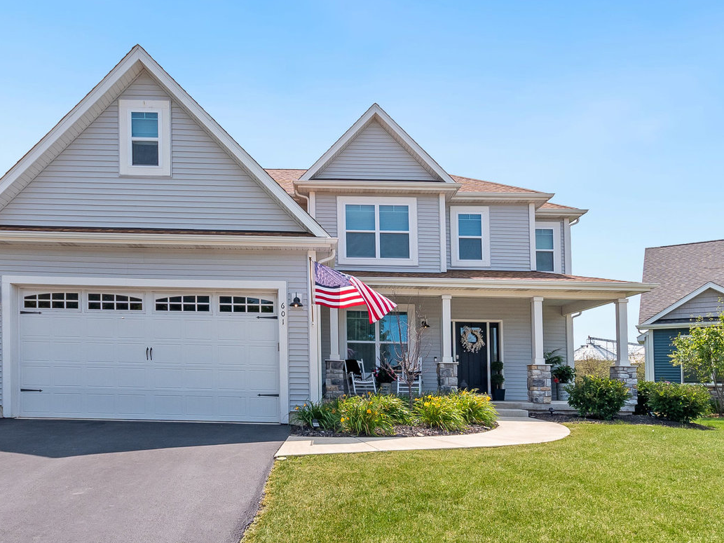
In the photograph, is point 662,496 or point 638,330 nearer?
point 662,496

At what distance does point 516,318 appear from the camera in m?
16.2

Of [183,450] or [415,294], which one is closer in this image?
[183,450]

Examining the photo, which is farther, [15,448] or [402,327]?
[402,327]

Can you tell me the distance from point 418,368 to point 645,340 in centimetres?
1336

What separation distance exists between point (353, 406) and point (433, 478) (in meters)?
3.45

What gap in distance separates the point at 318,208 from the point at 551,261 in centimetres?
751

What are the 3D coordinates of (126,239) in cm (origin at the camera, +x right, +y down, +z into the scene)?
(-449, -59, 995)

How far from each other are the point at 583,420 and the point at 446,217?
655 centimetres

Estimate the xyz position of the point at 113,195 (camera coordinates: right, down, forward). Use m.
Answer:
(-5.18, -1.58, 10.90)

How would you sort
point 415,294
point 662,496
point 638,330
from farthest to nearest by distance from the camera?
point 638,330 → point 415,294 → point 662,496

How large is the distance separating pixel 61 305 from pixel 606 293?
13.2m

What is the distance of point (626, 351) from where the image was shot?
14.7m

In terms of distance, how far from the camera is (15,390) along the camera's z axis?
31.9 ft

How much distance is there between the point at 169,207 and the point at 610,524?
9404 mm

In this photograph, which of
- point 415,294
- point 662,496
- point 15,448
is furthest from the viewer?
point 415,294

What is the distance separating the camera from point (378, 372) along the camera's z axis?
14.0 meters

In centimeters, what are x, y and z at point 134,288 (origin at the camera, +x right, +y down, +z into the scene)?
(-447, 34, 1022)

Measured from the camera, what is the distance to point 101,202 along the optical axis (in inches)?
427

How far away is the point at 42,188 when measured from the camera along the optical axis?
10.7 meters

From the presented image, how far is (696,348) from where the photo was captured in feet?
53.3

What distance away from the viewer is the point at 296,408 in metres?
10.2

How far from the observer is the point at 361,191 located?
48.6 ft
